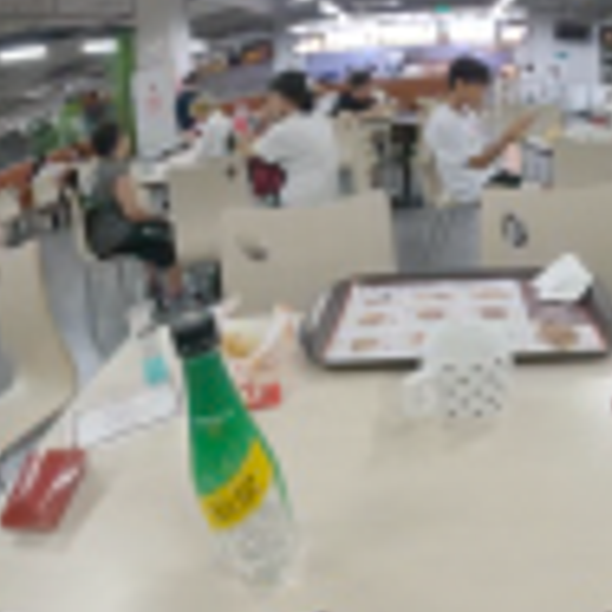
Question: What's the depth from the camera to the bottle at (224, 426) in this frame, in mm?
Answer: The bottle at (224, 426) sits about 377 millimeters away.

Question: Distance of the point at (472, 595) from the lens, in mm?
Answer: 359 millimeters.

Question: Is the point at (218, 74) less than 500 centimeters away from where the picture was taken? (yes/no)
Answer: no

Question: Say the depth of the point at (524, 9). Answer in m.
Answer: I'd estimate 6.797 meters.

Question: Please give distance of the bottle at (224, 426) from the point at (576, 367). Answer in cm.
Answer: approx 44.8 centimeters

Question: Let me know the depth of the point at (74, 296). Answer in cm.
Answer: 396.4 centimeters from the camera.

